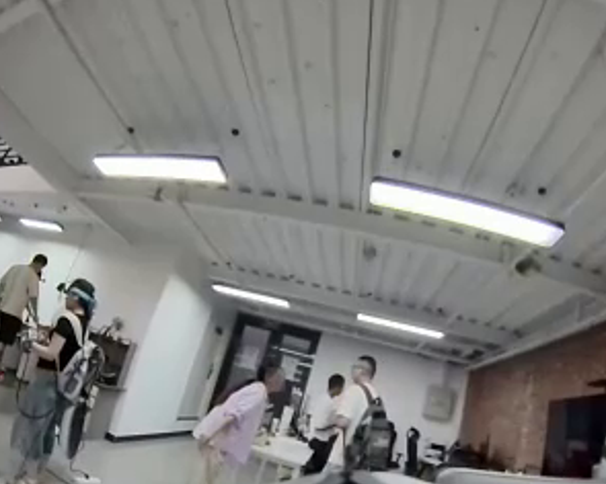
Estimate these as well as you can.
Who's farther from the camera here, the spot at <450, 208> or the spot at <208, 93>?
a) the spot at <208, 93> b) the spot at <450, 208>
a) the spot at <208, 93>
please estimate depth for the spot at <461, 269>
a) 157 cm b) 296 cm c) 559 cm
b) 296 cm
How far back from the lens is the spot at <574, 294>?
a) 252 cm b) 136 cm
a) 252 cm
Has the spot at <266, 169> got more than 200 cm of space between it and the camera?
a) Yes b) No
a) Yes
Tell me if the spot at <305, 267> is nearer to the camera than 500 cm.
a) No b) Yes
b) Yes
Find the distance between the spot at <574, 294> and the spot at <461, 269>.
a) 379 cm b) 220 cm c) 654 cm d) 128 cm
d) 128 cm
From the viewpoint of this shot, is the spot at <233, 341> under 1000 cm away?
a) No b) Yes
b) Yes
